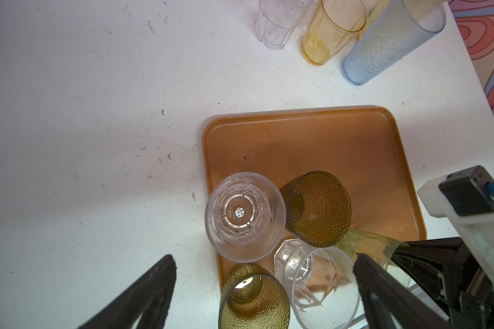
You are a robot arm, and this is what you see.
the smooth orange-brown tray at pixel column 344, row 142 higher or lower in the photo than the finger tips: higher
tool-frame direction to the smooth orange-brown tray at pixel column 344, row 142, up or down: down
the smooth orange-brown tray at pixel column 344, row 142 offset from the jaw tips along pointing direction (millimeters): 262
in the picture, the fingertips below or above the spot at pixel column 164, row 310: above
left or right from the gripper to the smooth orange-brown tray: right
